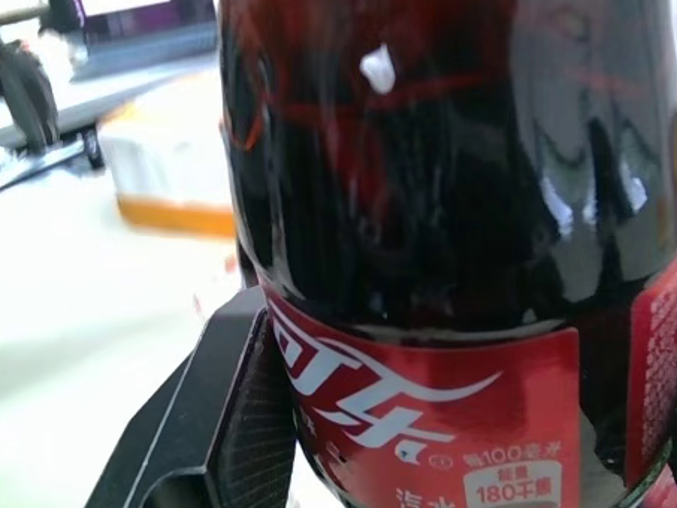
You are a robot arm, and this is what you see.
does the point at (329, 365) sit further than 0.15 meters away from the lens no
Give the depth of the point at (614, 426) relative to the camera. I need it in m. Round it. 0.06
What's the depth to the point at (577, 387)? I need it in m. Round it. 0.06
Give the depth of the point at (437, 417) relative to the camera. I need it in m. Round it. 0.06
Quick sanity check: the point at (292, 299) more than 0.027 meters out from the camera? yes
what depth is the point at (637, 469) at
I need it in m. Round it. 0.06
